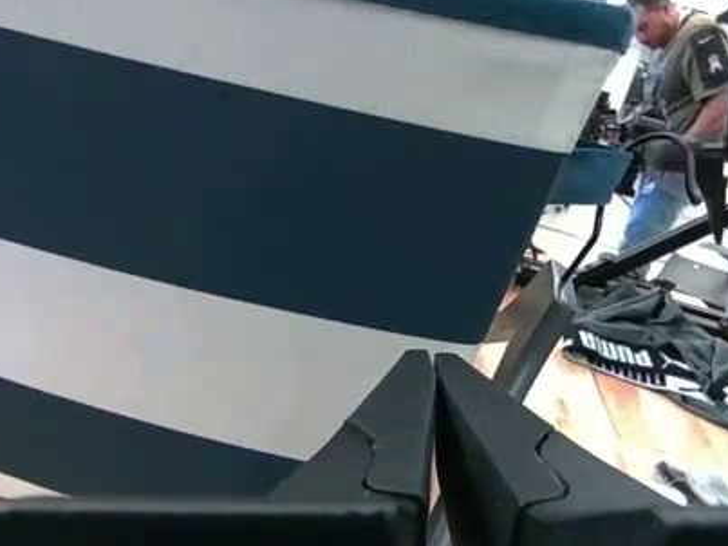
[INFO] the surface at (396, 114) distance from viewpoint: 0.163 m
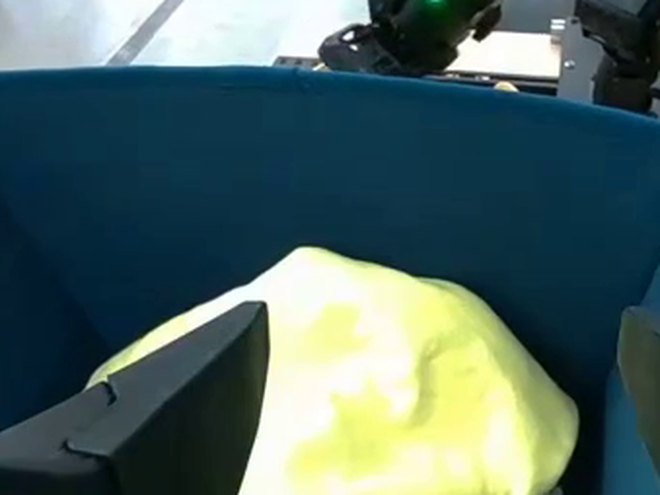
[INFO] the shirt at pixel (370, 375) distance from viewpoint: 0.312 m
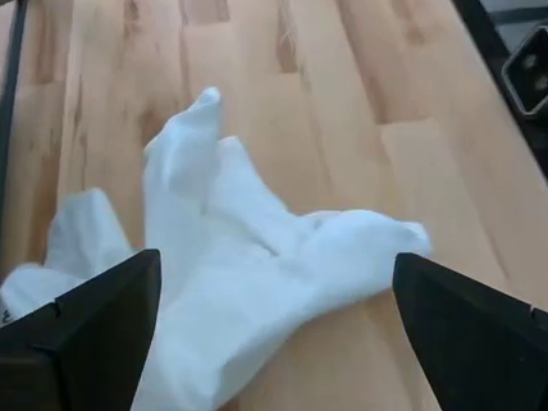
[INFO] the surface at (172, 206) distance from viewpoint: 0.234 m
